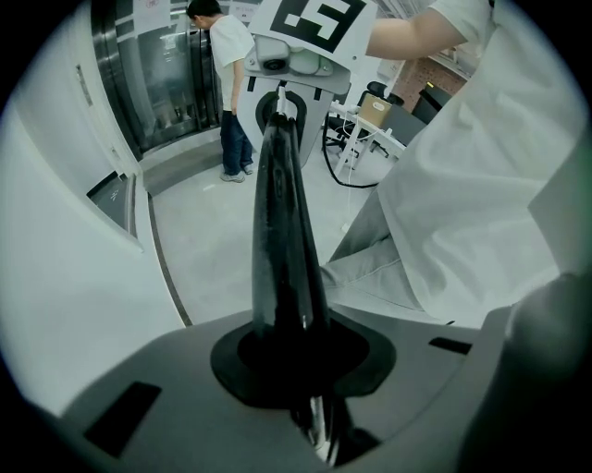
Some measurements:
**Please determine how far apart the spot at [203, 128] and the spot at [212, 213] are. (in cm) Number only.**
110.3

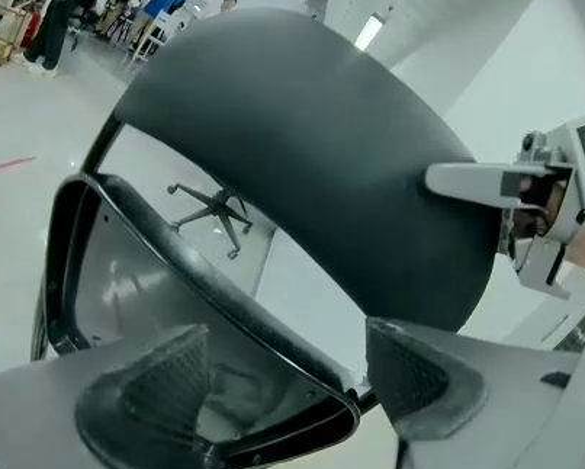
**Please determine how far apart the spot at [115, 164] and the spot at [203, 254] are. (in cm) Number only.**
85.7

